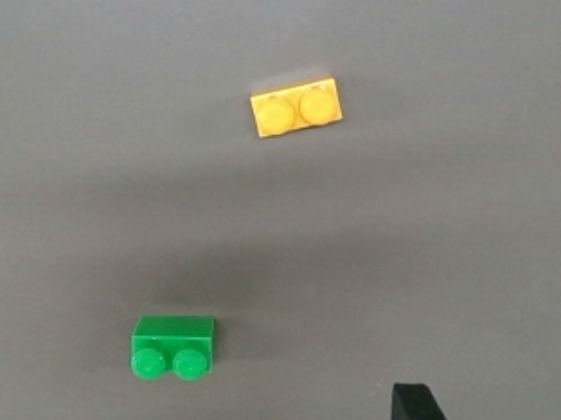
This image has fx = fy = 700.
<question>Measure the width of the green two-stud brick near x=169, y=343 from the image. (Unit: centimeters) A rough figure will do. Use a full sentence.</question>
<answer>Width-wise, the green two-stud brick near x=169, y=343 comes in at 6 centimeters.</answer>
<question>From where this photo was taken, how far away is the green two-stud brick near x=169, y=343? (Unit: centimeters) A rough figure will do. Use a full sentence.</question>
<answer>Relative to the camera, the green two-stud brick near x=169, y=343 sits at a depth of 54 centimeters.</answer>
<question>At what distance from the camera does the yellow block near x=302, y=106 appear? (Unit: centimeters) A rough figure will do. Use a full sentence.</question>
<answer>The range from the camera to the yellow block near x=302, y=106 is 50 centimeters.</answer>
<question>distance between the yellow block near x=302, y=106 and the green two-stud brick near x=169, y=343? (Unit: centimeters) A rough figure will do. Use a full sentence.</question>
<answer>Measured point to point, the yellow block near x=302, y=106 and the green two-stud brick near x=169, y=343 are 21 centimeters apart.</answer>
